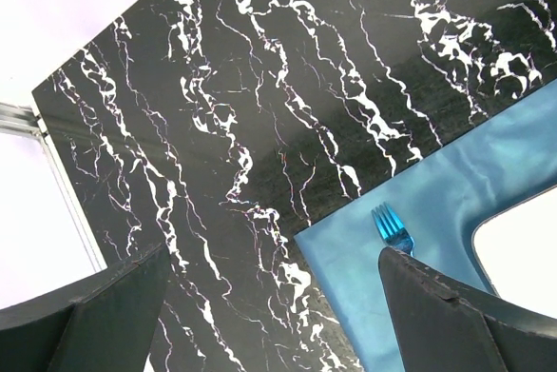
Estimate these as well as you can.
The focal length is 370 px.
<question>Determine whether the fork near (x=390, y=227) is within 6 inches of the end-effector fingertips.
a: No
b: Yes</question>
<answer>a: No</answer>
